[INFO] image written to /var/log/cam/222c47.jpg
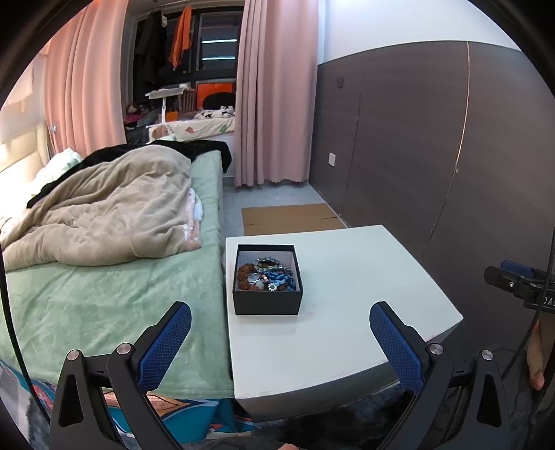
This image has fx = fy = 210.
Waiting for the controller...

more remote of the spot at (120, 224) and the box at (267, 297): the spot at (120, 224)
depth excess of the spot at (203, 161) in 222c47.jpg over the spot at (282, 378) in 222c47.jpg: 861 millimetres
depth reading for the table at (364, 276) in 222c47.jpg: 420 millimetres
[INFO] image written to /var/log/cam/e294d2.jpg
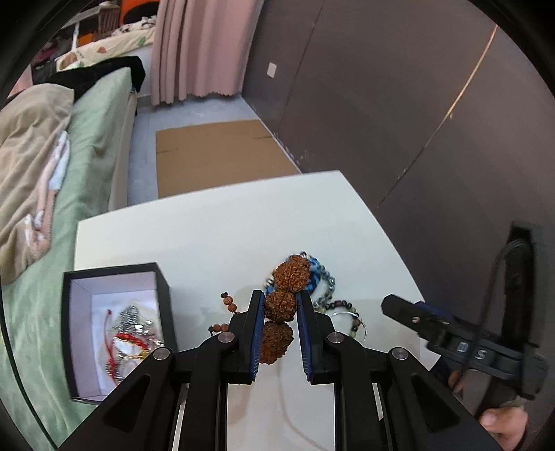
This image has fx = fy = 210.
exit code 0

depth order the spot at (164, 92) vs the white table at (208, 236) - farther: the spot at (164, 92)
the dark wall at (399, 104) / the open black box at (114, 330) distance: 825 millimetres
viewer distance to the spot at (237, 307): 213 millimetres
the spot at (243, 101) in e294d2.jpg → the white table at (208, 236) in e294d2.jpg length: 1627 millimetres
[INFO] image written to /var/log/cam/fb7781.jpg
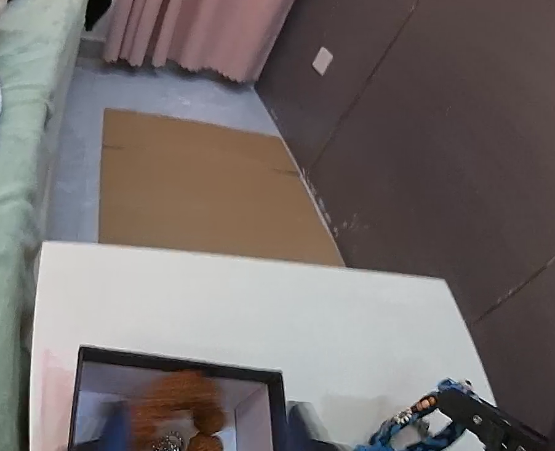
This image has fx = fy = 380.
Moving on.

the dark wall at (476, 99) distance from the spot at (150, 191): 875 millimetres
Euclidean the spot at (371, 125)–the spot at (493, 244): 528 millimetres
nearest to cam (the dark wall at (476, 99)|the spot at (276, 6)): the dark wall at (476, 99)
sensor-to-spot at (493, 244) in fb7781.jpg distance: 730 millimetres
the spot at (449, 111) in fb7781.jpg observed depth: 861 millimetres
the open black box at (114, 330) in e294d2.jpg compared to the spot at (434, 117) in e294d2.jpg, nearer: the open black box at (114, 330) in e294d2.jpg
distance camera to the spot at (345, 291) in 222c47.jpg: 387 millimetres
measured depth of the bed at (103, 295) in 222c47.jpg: 320 millimetres
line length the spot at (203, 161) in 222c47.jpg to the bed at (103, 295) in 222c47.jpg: 974 millimetres
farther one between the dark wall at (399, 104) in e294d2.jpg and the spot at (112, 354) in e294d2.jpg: the dark wall at (399, 104) in e294d2.jpg
